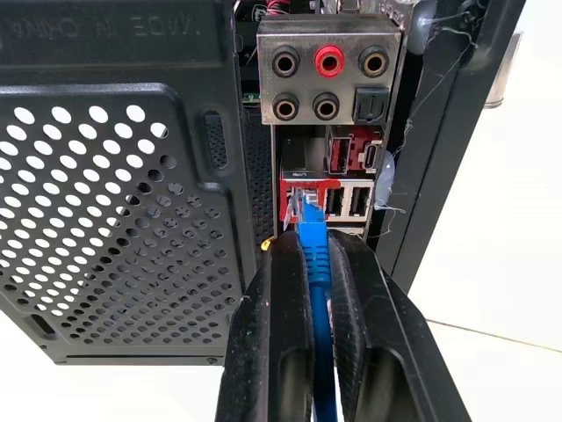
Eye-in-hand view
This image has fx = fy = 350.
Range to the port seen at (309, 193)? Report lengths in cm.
11.6 centimetres.
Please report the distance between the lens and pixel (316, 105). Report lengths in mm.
98 millimetres.
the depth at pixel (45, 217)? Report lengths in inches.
5.0 inches.
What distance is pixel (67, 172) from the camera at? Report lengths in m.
0.115 metres.
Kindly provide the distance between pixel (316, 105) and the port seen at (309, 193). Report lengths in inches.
1.2 inches.
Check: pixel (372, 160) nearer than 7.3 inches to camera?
Yes.
